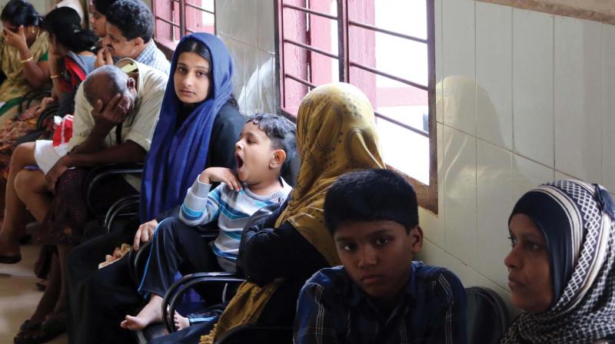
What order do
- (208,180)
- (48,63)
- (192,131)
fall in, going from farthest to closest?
(48,63), (192,131), (208,180)

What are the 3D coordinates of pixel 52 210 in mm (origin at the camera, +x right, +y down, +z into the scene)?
(-1237, 188, 4453)

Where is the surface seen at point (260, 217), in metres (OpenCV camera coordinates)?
(-0.16, 0.15, 3.02)

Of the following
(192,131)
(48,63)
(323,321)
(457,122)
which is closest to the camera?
(323,321)

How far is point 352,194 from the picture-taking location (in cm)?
215

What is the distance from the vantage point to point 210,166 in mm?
3889

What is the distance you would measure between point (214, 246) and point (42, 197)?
6.47 ft

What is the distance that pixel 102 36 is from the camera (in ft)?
19.0

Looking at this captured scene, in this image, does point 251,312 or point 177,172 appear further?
point 177,172

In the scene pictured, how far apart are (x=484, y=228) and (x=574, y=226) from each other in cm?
74

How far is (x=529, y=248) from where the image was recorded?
175 cm

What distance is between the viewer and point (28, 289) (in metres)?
5.29

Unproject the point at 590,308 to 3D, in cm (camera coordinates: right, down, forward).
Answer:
(51, 25, 166)

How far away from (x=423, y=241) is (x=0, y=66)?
535 centimetres

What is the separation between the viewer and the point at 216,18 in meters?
5.06

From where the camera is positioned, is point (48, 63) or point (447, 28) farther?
point (48, 63)

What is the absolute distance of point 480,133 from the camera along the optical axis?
238 cm

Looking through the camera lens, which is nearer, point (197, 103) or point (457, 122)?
point (457, 122)

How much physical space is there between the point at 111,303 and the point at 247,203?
27.3 inches

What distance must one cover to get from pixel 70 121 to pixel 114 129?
0.44 m

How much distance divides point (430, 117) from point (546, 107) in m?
0.63

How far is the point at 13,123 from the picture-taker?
246 inches

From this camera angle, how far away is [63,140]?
15.6 ft
